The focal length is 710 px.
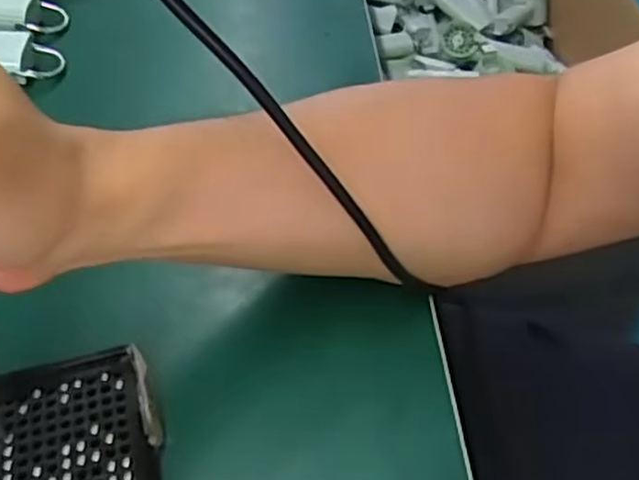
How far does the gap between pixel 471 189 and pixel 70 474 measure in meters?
0.209

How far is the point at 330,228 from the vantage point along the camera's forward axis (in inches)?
11.43

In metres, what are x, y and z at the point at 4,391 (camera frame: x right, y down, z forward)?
(-0.138, 0.065, 0.308)

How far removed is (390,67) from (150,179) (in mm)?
977

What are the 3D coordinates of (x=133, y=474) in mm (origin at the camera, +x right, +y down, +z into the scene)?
(-75, 93, 287)

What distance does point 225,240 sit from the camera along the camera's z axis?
0.889 feet

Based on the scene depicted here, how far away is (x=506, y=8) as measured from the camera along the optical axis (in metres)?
1.272

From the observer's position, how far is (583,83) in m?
0.329

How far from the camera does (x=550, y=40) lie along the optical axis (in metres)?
1.321

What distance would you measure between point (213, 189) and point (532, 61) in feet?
3.569

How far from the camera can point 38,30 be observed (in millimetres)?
502

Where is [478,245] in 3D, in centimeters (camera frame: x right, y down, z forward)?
(7.3, 0.2, 33.8)

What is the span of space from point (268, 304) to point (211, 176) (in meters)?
0.128

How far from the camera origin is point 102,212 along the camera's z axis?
23.0 centimetres

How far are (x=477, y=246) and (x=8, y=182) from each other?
21.6 cm

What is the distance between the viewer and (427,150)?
31.5cm

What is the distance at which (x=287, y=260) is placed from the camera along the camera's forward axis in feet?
0.986

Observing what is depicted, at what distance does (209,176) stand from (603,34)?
1.248 m
